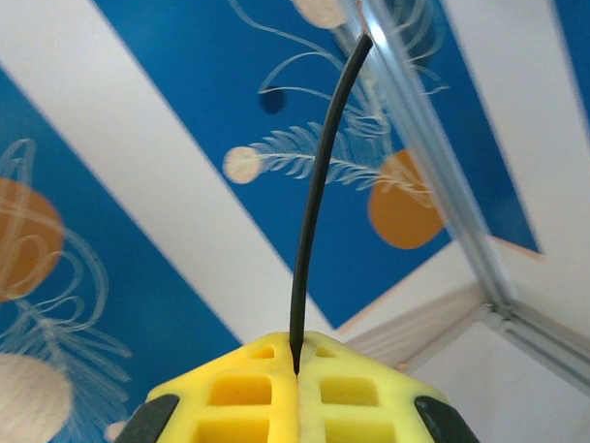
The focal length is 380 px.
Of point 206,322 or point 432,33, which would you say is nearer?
point 432,33

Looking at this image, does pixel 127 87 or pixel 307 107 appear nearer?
pixel 127 87

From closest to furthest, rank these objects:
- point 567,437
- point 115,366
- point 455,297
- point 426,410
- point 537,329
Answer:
point 426,410
point 567,437
point 115,366
point 537,329
point 455,297

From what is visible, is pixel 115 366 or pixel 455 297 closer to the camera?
pixel 115 366

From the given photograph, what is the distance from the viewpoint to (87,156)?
0.46 meters

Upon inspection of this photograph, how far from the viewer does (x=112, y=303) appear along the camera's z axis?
1.700 ft

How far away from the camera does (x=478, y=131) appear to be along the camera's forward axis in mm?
471

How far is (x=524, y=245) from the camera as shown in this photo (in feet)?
1.76

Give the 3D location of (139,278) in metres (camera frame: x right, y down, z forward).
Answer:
(-0.214, 0.078, 0.519)

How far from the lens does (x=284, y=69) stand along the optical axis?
498 millimetres

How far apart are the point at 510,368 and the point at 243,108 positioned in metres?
0.53

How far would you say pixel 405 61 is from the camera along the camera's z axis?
0.50 metres

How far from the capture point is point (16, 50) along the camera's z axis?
41.9cm

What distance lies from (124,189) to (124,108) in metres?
0.10

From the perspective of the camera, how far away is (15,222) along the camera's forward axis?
0.46 meters

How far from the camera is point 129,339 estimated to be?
537 mm

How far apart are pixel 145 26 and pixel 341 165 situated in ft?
1.01

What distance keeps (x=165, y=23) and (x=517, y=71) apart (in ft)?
1.28

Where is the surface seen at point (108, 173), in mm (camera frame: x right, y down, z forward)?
(-236, -61, 475)

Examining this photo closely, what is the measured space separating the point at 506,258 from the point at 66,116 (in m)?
0.66

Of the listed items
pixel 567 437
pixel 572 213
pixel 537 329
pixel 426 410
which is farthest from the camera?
pixel 537 329

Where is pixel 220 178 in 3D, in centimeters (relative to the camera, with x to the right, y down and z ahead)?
(-10.1, -5.8, 51.3)

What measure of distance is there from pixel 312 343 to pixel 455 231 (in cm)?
60.4
